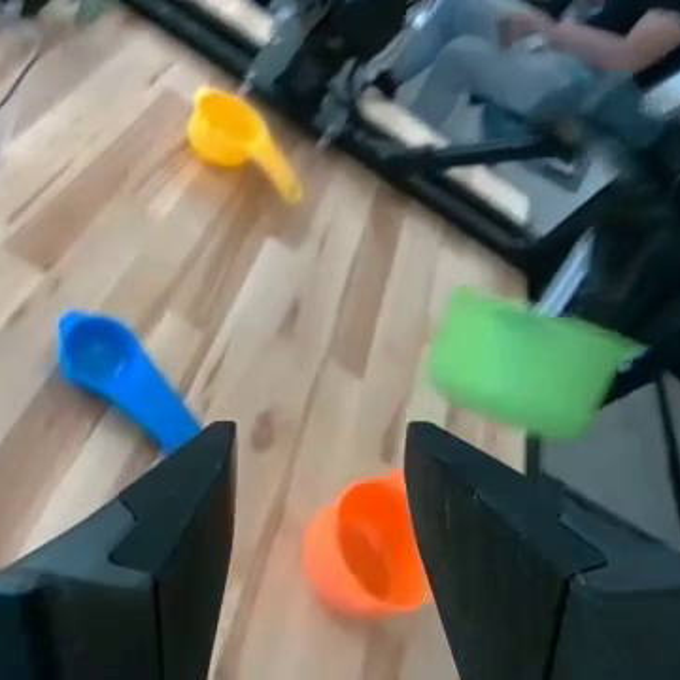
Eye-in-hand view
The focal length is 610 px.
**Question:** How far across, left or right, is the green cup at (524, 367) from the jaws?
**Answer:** 9.3cm right

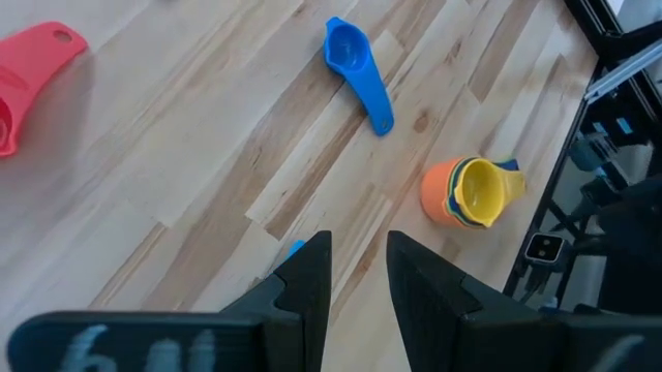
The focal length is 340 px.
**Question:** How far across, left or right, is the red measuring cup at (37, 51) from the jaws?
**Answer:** 22.5cm left

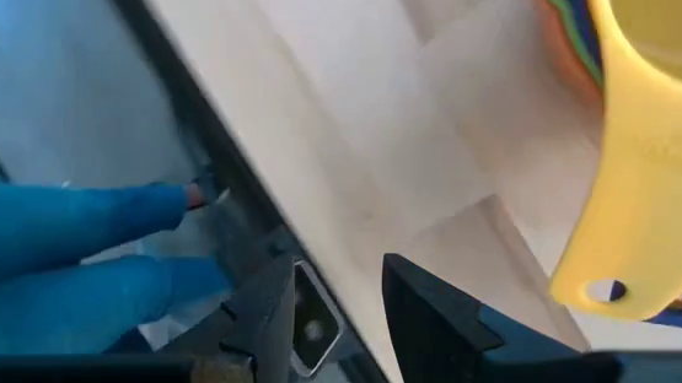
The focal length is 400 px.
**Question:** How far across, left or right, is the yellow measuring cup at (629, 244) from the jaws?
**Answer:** 7.9cm right

